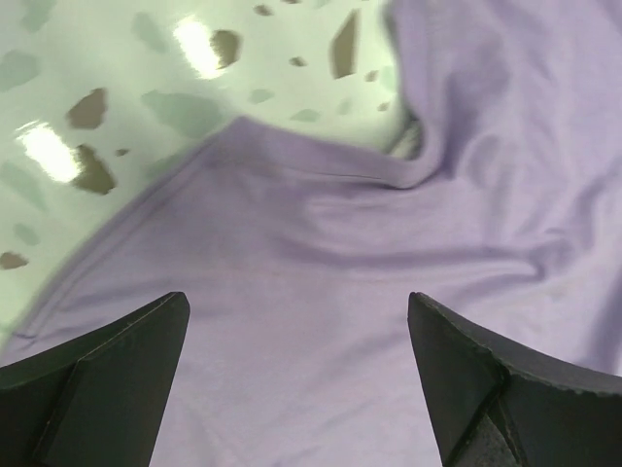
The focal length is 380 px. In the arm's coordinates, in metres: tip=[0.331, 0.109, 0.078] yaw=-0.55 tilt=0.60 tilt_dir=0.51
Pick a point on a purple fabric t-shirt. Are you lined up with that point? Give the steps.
Purple fabric t-shirt: pixel (296, 240)
Where the gripper would land, going straight down: (260, 242)
Offset right in the image ≈ 0.021 m
Offset up in the image ≈ -0.001 m
Image right, in the arm's axes = (cos(yaw), sin(yaw)) = (cos(-0.55), sin(-0.55)) = (0.853, -0.523)
Image up, in the arm's axes = (-sin(yaw), cos(yaw)) = (0.523, 0.853)
Move = offset right · image right + offset up · image up = 0.021 · (0.853, -0.523) + (-0.001) · (0.523, 0.853) = (0.017, -0.012) m
Target = tip + move = (0.331, 0.109) + (0.017, -0.012) = (0.348, 0.097) m
Distance to move = √(0.017² + (-0.012)²) = 0.021 m
Lined up (within 0.02 m)? 0.021 ≥ 0.02, so no
